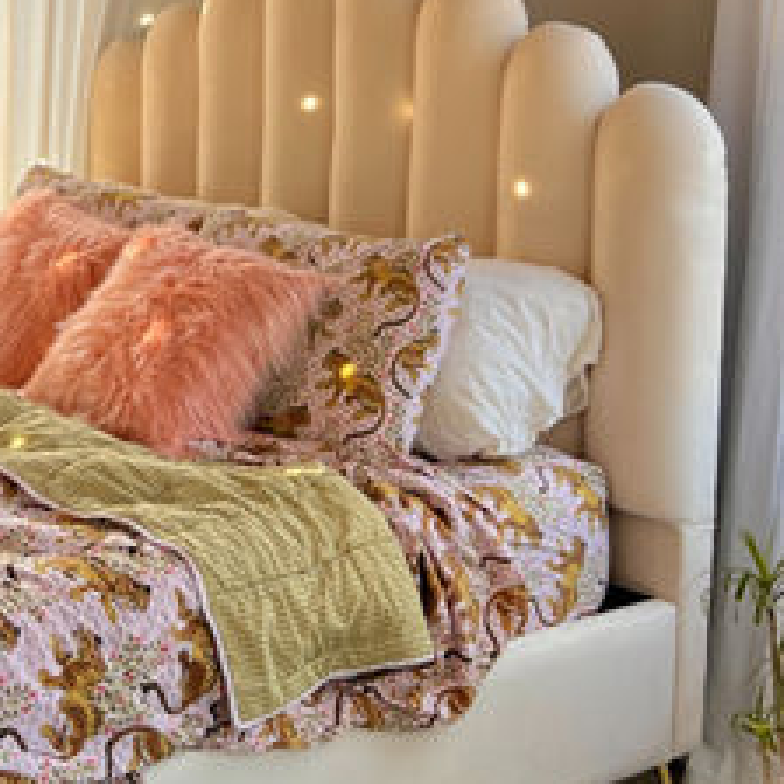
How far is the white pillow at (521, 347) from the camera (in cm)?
348.0
